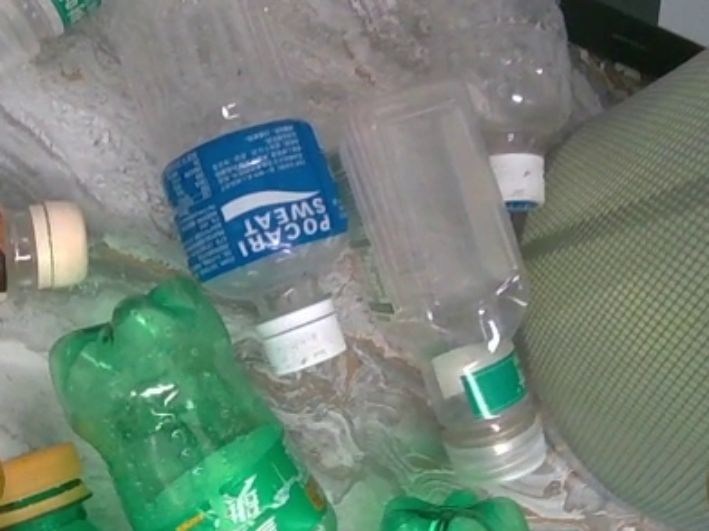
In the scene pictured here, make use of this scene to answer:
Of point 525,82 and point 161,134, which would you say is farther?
point 525,82

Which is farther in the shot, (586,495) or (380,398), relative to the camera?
(586,495)

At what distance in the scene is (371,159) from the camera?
270 millimetres

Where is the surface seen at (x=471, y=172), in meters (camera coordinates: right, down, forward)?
(0.046, -0.037, 0.280)

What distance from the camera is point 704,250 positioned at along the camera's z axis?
21.5 centimetres

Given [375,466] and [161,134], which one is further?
[375,466]

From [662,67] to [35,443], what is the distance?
353 millimetres

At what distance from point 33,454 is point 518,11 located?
0.259 m

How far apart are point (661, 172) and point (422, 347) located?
0.370ft

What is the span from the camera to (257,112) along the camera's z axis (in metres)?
0.258

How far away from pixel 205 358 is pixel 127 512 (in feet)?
0.186

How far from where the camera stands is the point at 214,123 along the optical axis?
255 millimetres

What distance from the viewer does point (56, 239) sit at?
25.5cm

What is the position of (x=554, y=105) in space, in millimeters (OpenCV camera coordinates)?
(87, -70, 304)

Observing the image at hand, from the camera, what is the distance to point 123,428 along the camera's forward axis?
23.7 centimetres

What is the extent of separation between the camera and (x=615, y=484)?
1.021 feet

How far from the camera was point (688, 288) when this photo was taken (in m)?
0.224

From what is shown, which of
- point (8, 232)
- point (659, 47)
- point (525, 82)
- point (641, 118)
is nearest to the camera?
point (8, 232)

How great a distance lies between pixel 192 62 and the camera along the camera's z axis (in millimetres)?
255

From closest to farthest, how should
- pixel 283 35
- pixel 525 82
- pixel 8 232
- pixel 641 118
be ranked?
1. pixel 8 232
2. pixel 641 118
3. pixel 525 82
4. pixel 283 35

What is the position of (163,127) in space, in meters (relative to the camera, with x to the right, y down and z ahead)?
(-0.071, -0.052, 0.260)

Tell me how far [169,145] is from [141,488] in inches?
4.71

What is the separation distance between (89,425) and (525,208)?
19.7 cm
